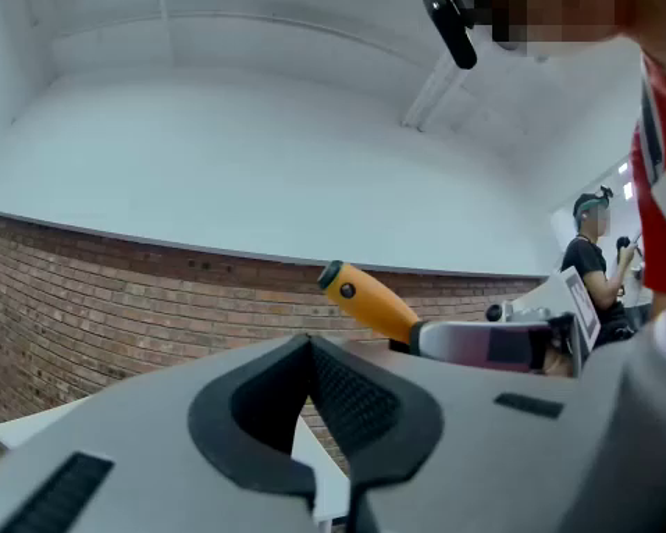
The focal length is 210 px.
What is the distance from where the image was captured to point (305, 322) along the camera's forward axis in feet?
3.419

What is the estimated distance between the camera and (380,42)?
3.820ft

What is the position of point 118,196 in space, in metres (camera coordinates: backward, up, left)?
(-0.711, 0.316, 1.088)

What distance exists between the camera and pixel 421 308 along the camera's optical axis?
51.15 inches

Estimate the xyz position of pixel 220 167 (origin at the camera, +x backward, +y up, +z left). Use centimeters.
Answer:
(-95.6, 52.8, 61.0)

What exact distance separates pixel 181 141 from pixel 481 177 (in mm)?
2644

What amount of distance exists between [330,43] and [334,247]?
5.642 ft

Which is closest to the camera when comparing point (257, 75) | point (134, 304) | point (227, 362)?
point (227, 362)

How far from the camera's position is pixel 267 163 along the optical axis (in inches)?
41.98

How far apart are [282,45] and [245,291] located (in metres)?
1.947

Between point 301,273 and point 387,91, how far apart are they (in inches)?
76.26

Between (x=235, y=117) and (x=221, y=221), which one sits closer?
(x=221, y=221)

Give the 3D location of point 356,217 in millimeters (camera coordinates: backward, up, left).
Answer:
(-1163, 272, -137)

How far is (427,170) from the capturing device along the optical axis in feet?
5.051

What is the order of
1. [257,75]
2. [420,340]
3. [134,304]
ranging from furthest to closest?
1. [257,75]
2. [134,304]
3. [420,340]

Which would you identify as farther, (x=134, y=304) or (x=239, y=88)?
(x=239, y=88)

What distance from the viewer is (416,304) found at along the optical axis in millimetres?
1292

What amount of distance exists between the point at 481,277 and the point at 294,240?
1542 millimetres

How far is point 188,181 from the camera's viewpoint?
87.4 centimetres

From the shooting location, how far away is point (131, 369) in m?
0.684

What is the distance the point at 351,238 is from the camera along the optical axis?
1109mm

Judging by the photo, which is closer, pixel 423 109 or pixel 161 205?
pixel 161 205

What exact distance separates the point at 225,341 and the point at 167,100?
1.659m
